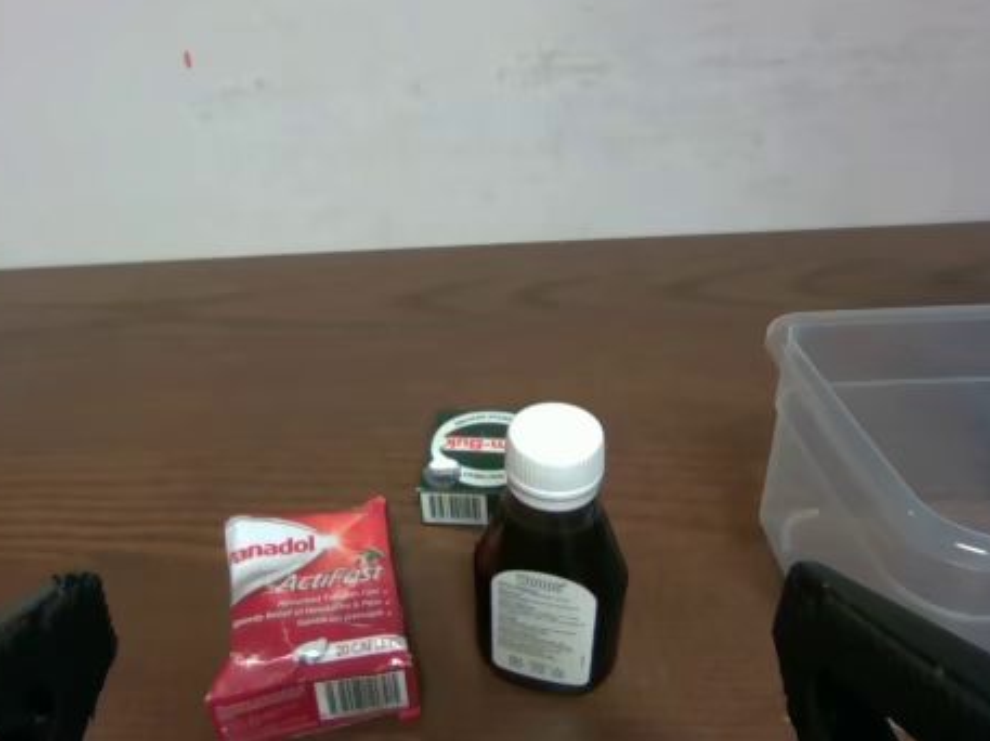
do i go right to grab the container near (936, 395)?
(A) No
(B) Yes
B
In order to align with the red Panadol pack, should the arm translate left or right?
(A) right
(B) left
B
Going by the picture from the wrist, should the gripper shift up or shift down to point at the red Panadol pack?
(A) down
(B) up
A
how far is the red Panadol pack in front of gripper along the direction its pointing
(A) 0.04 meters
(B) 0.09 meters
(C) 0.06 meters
B
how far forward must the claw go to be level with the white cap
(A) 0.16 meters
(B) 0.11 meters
B
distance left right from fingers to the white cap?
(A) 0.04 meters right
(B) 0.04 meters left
A
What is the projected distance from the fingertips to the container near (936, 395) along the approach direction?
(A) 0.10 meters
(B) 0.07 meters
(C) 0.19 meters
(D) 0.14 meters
C
